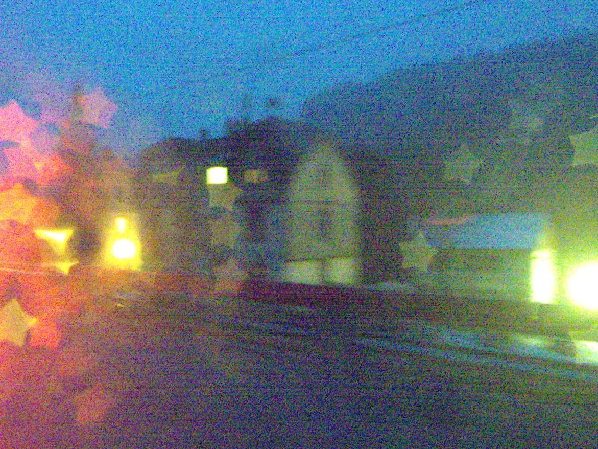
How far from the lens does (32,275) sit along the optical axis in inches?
435

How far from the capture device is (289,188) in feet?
91.3

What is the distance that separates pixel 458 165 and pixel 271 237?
1475cm

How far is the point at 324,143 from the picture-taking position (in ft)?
100

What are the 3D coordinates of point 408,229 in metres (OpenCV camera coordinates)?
(7.36, 0.36, 35.56)

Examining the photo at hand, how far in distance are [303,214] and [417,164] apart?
42.6ft

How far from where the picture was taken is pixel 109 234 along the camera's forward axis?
45243 millimetres

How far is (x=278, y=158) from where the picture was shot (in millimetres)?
28749

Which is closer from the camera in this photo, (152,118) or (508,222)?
(152,118)

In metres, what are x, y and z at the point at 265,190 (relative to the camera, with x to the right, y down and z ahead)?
(-1.89, -1.85, 28.45)

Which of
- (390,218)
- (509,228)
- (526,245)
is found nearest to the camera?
(390,218)

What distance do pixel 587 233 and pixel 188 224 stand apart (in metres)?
58.8

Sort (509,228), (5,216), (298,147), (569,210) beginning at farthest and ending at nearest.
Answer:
(569,210)
(5,216)
(509,228)
(298,147)

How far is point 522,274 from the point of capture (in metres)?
41.0

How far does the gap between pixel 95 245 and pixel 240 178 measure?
45.7ft

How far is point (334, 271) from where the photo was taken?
31751mm

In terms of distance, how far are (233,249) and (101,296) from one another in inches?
322

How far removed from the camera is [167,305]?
24.4 metres

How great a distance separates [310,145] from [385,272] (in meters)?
11.6

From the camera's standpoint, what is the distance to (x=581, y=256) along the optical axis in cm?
7014

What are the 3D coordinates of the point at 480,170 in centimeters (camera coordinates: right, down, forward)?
(1200, -354, 3524)

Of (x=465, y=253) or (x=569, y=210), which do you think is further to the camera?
(x=569, y=210)
